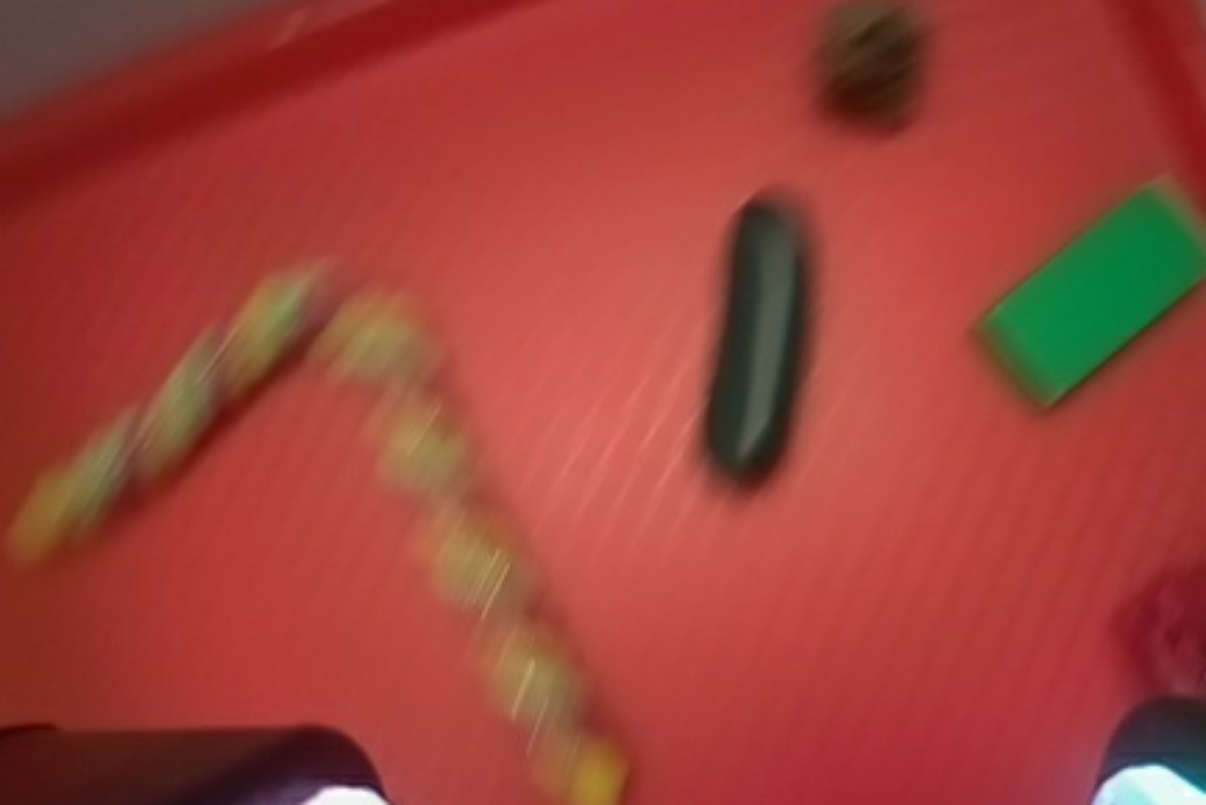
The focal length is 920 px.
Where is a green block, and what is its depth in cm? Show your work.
Pixel: (1098, 293)
Endpoints: (1003, 371), (1196, 215)
Size in the image = √((1196 − 1003)² + (371 − 215)²) = 248 px
Actual size ≈ 6.8 cm
Depth = focal length × actual size / size in the image = 920 × 6.8 / 248 = 25.2 cm
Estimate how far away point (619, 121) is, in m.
0.260
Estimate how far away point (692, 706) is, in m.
0.242
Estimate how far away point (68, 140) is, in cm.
25.7
